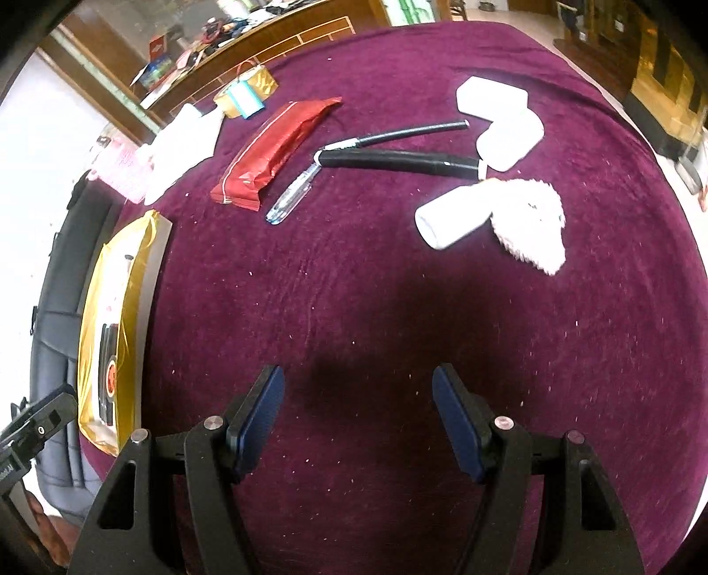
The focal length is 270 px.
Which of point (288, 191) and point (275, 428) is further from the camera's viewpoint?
point (288, 191)

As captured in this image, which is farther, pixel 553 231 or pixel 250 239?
pixel 250 239

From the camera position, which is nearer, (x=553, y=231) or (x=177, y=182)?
(x=553, y=231)

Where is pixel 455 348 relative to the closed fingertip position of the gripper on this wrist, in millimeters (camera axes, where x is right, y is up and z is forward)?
(53, 9, 12)

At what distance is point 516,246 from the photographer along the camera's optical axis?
0.425 ft

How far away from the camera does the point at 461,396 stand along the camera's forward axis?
87 millimetres

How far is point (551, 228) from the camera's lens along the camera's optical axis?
0.118 metres

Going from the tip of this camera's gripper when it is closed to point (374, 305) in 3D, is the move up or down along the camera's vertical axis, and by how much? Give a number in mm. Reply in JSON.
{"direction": "up", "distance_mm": 33}

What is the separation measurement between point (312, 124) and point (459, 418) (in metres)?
0.293

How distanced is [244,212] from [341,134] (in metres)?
0.123

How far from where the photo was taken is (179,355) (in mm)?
212

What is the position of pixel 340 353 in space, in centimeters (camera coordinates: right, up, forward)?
(-1.0, -3.3, 16.3)

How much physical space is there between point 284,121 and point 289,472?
32.4cm

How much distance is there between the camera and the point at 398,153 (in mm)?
188

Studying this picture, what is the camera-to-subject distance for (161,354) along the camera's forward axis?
0.731 feet

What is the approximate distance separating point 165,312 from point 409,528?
0.291 metres

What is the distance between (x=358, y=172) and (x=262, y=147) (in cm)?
11.3

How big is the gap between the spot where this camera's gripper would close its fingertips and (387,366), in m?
0.027

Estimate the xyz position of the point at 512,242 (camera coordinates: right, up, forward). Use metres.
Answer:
(0.086, 0.031, 0.130)

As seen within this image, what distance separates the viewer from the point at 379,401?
14.5 cm

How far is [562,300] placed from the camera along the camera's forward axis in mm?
126

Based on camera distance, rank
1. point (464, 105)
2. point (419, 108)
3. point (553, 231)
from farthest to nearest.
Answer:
point (419, 108) > point (464, 105) > point (553, 231)

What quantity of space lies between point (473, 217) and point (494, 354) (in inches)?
3.01

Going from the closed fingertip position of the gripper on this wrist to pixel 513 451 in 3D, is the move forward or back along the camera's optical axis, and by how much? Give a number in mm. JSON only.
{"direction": "back", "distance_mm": 71}

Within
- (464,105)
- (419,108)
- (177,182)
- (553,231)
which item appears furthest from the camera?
(177,182)

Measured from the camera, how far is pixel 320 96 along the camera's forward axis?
0.937 ft

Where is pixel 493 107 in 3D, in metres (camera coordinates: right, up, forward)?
(0.118, 0.164, 0.168)
